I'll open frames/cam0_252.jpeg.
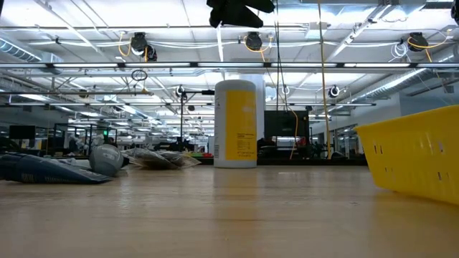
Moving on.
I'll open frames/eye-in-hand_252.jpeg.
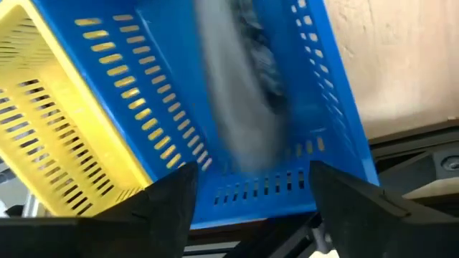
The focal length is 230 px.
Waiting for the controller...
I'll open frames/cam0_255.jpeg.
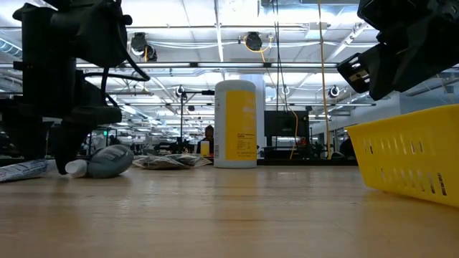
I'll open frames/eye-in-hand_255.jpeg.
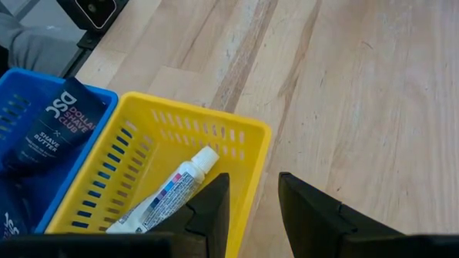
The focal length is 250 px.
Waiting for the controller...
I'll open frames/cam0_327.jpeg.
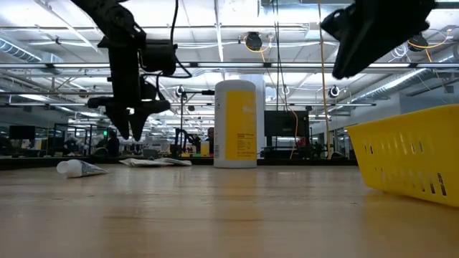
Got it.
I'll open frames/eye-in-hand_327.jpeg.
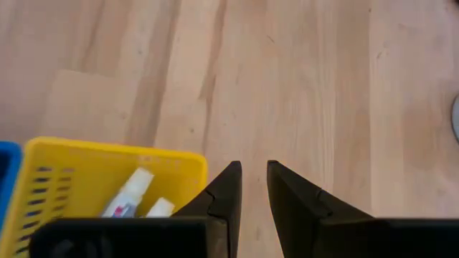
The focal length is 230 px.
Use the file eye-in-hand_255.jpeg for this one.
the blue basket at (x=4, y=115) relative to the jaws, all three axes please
0.199 meters to the left, 0.002 meters up and 0.104 meters forward

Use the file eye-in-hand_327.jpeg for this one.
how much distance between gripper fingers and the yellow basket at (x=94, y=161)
0.133 meters

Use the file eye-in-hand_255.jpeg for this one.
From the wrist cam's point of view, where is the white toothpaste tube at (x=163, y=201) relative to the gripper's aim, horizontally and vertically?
0.059 meters to the left and 0.050 meters down

